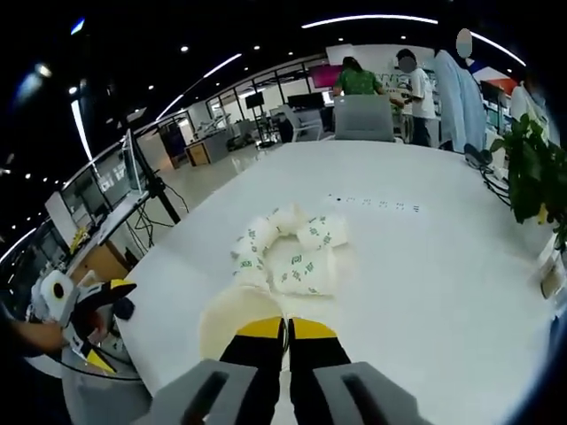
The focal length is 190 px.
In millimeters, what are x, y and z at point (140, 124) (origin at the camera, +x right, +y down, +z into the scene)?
(-4710, -3415, 3960)

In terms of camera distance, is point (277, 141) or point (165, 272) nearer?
point (165, 272)

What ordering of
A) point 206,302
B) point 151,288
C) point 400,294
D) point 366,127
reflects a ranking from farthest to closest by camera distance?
point 366,127, point 151,288, point 206,302, point 400,294

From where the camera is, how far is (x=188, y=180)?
3903mm

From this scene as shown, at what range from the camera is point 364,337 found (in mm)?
204

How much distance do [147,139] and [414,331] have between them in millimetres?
7235

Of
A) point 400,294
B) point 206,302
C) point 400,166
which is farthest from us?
point 400,166

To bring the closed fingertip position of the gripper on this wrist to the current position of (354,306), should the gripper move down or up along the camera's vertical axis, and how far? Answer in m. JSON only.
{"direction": "down", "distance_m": 0.059}

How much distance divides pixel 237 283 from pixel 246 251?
0.083m

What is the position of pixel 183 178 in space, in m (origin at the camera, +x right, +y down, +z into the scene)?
(-2.639, -1.322, 4.228)

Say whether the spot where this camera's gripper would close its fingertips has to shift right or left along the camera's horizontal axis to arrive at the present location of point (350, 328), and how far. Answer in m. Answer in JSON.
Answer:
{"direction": "right", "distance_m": 0.079}

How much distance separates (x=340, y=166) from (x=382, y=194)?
23.6 cm

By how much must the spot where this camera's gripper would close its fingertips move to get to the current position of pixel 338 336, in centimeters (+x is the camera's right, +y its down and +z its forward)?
(6.2, 9.1, 9.0)

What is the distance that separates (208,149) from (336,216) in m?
4.904

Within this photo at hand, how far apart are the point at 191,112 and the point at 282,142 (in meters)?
3.612

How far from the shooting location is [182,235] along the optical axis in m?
0.525

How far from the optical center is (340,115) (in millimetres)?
1199

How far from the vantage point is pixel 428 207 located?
355 mm

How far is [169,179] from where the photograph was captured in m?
4.722

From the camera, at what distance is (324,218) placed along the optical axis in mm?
317

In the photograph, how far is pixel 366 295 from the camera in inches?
9.97

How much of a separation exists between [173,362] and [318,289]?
0.283m

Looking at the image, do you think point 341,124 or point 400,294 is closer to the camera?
point 400,294

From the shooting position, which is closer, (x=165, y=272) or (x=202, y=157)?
(x=165, y=272)

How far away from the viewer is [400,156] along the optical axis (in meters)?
0.606

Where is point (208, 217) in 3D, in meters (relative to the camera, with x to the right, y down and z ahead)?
(-0.248, -0.038, 0.569)

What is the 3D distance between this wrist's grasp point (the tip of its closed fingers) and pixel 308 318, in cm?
14.7
